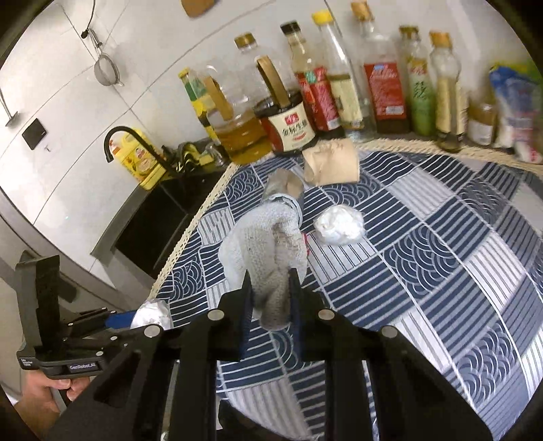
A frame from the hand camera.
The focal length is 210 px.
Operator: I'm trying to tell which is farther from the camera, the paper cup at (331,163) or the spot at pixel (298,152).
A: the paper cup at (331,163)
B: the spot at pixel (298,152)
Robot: B
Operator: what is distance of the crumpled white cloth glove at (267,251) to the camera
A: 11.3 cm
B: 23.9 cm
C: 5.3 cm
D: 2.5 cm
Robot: A
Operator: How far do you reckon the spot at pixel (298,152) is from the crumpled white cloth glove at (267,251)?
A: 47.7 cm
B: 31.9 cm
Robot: B
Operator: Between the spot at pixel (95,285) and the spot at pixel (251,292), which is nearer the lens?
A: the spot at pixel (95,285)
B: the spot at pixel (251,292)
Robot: B
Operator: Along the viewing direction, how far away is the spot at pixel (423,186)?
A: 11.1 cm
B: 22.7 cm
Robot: B
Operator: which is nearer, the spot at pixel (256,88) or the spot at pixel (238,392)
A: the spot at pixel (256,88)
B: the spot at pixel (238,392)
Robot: B
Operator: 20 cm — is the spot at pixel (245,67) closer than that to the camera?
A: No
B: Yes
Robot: A
